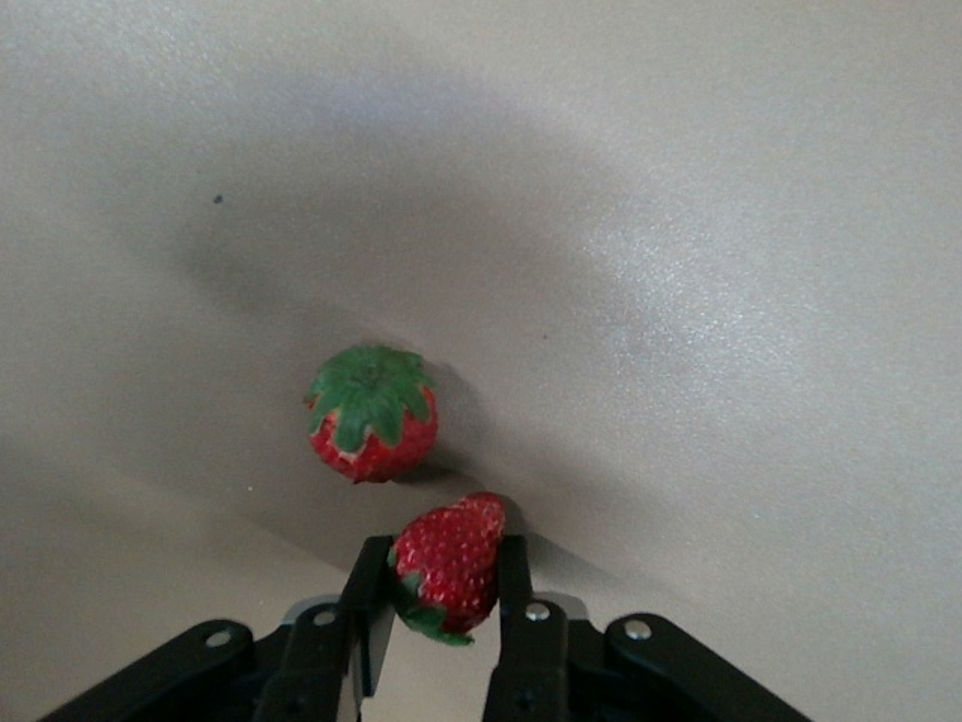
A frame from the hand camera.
Measure the width of the strawberry from the image. -> 2.6 centimeters
